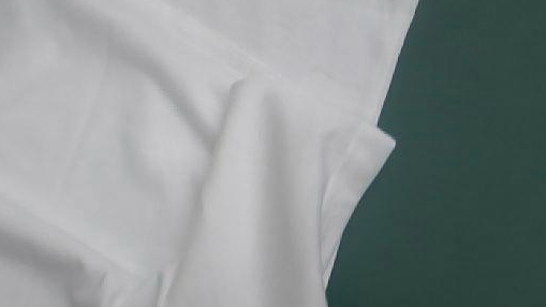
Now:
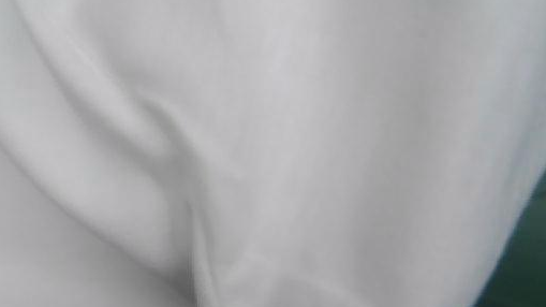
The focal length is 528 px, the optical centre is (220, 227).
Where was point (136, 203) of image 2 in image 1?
out of view
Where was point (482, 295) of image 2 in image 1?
out of view
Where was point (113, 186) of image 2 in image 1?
out of view
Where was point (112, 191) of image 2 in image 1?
out of view
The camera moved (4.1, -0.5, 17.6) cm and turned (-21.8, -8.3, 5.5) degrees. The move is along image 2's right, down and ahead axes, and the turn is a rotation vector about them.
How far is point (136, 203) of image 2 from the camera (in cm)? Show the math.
Same point in image 1: out of view, so can't triangulate
Estimated depth ≈ 12.5 cm
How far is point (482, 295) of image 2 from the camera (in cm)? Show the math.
Same point in image 1: out of view, so can't triangulate
Estimated depth ≈ 11.4 cm
